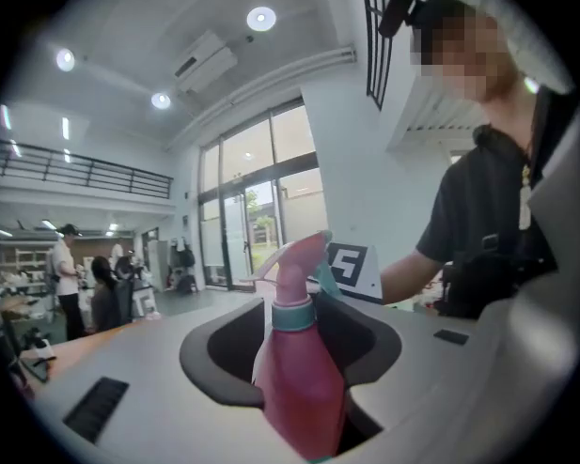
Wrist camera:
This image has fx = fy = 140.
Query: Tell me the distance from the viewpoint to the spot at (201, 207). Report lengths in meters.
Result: The camera is 3.395 m from the spot at (201, 207).
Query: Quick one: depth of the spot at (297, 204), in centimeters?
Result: Maybe 259.6 cm.
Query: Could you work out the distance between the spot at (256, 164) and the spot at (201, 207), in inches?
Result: ~74.3 in
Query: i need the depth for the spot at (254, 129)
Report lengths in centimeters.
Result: It's about 287.4 cm away.
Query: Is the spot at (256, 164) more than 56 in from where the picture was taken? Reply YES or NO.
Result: YES
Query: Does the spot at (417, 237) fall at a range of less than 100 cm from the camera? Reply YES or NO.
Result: NO
